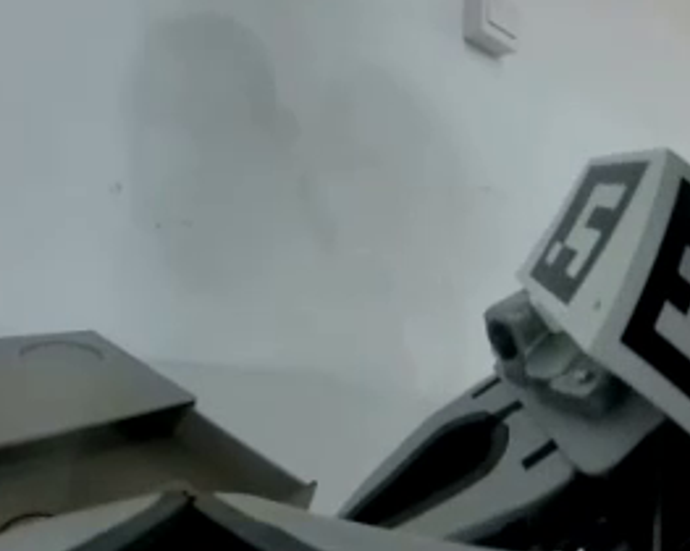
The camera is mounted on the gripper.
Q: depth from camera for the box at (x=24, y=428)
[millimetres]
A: Around 179 millimetres.
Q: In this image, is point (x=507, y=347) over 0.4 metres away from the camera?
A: no
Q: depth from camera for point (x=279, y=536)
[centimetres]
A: It's 7.8 centimetres away.
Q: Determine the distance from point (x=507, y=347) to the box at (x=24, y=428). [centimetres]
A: Roughly 27.0 centimetres.
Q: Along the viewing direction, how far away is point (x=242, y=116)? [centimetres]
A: It's 48.0 centimetres away.
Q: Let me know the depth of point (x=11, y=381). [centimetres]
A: Around 22.2 centimetres.
